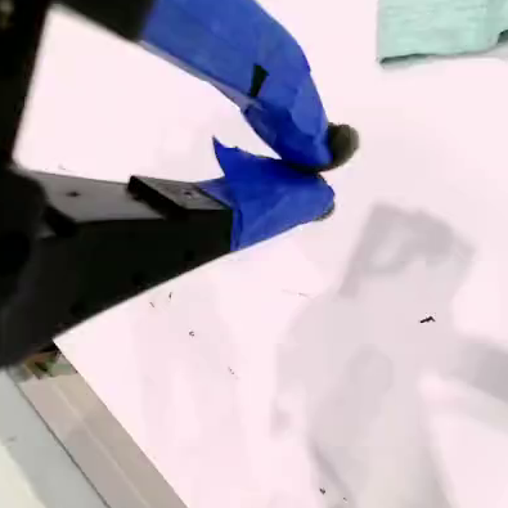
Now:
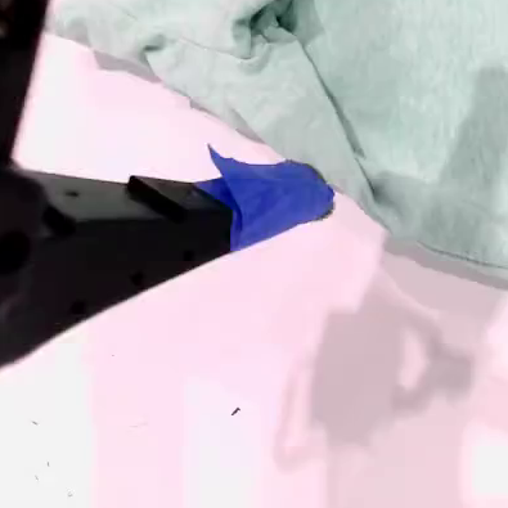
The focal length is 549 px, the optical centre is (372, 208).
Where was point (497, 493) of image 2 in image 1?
out of view
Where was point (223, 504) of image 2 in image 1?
[451, 429]
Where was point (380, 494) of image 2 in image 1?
out of view
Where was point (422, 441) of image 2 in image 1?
out of view
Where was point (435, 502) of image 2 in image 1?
out of view
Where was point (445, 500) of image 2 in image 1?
out of view
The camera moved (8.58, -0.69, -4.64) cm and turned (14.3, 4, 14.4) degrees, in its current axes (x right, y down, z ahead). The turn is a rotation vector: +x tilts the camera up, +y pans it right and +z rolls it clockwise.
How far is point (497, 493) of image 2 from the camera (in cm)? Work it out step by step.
In image 1: out of view, so can't triangulate
Depth by eye: about 14.7 cm
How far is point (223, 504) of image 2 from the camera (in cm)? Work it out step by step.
In image 1: (451, 429)
Lens distortion: too large to triangulate
Depth by eye: about 19.3 cm
